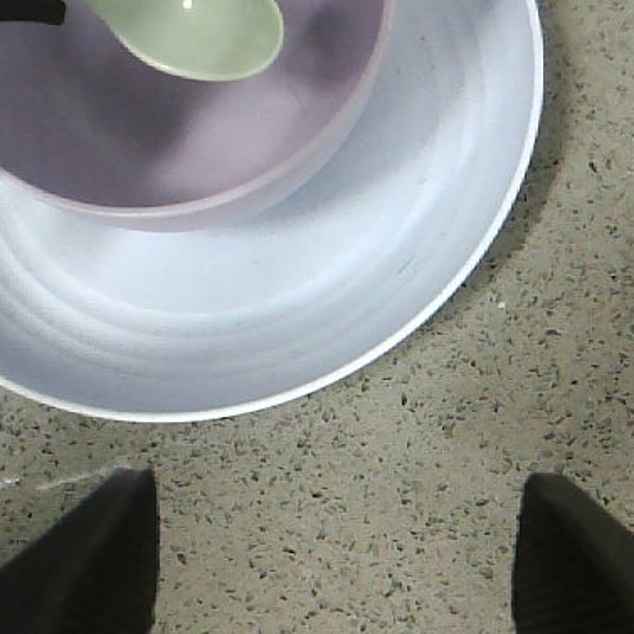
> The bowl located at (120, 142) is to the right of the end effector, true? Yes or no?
no
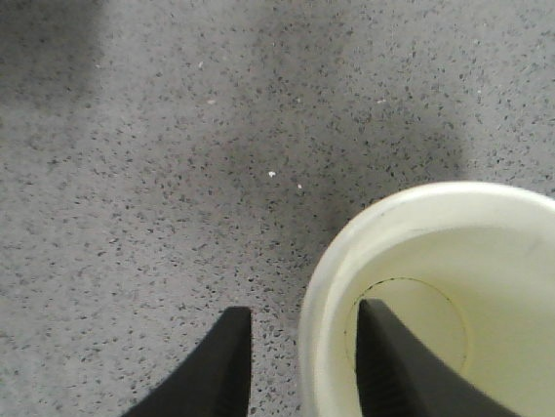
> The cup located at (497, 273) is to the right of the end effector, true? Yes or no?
yes
